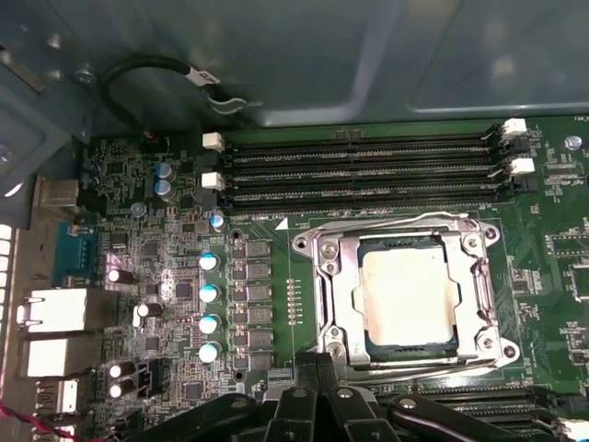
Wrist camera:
(1) Report the point-to-point distance between the spot at (47, 413) and the cpu @ (407, 295). (in inches)
Solution: 6.4
(2) Report the point-to-point distance between the spot at (48, 177) and the spot at (285, 259). (in inches)
Solution: 4.5
(3) Report the point-to-point distance between the spot at (451, 132) and the spot at (432, 62). (in inches)
Solution: 2.0
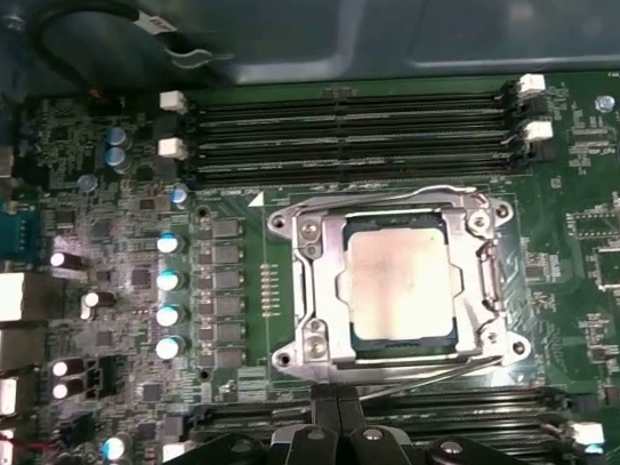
(4) Report the point-to-point distance between the spot at (456, 30) and the cpu @ (402, 289). (in inches)
Solution: 4.0
(5) Report the point-to-point distance between the spot at (361, 187) and the green motherboard @ (581, 234). (in inches)
Solution: 3.7
(6) Report the point-to-point distance between the spot at (486, 271) and the spot at (504, 285). (in inches)
Solution: 0.5
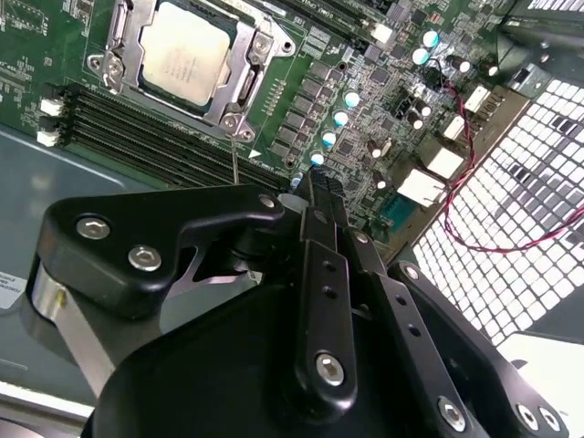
(7) Report the point-to-point distance between the spot at (318, 353) and the blue-topped capacitors @ (342, 118). (in inches)
Solution: 6.5
(8) Report the point-to-point distance between the metal retention bracket @ (115, 41) and the cpu @ (188, 50). (in inches)
Solution: 1.6
(9) Report the point-to-point distance between the spot at (549, 278) and the spot at (399, 166). (in inches)
Solution: 4.5
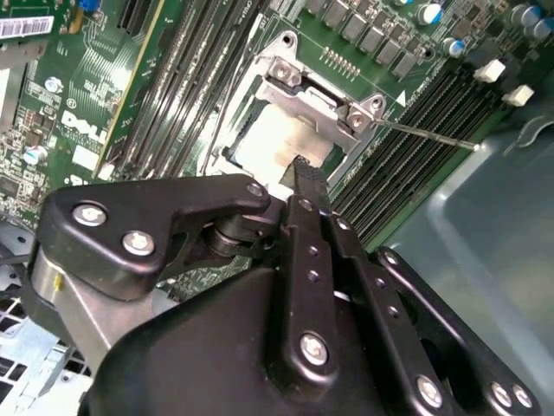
(10) Report the point-to-point distance between the spot at (344, 224) and the spot at (23, 223). (in inches)
Solution: 8.5
(11) Report the point-to-point distance between the spot at (312, 295) and the spot at (22, 222). (in inches)
Solution: 9.1
(12) Report the point-to-point distance between the spot at (87, 87) and the spot at (474, 172). (in inches)
Solution: 8.5
